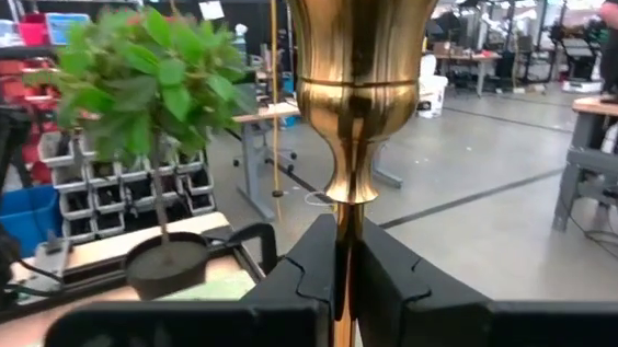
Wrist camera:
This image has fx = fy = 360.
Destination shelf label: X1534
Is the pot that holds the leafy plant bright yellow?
No, it is black.
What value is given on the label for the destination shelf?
The destination shelf label gives the value X1534.
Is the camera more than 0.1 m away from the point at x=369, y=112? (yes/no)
No.
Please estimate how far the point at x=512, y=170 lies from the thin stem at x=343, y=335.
Approximately 3.737 m.
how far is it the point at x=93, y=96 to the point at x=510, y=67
Approximately 6.462 m.
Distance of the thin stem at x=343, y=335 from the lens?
Approximately 0.093 m.
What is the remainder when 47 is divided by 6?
The remainder is 5.
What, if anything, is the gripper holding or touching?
The gripper is holding a shiny gold-coloured object by its narrow stem.
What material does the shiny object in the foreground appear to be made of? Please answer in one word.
Metal
